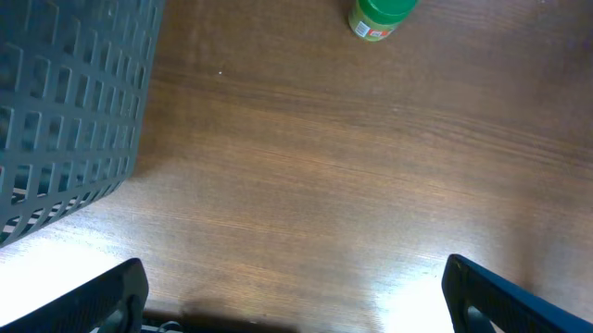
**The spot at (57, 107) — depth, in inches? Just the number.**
8.7

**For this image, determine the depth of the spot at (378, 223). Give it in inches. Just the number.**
17.0

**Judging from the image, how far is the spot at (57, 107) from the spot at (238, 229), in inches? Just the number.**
10.2

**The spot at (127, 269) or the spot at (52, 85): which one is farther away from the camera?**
spot at (52, 85)

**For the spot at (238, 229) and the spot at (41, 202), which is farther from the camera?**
spot at (238, 229)

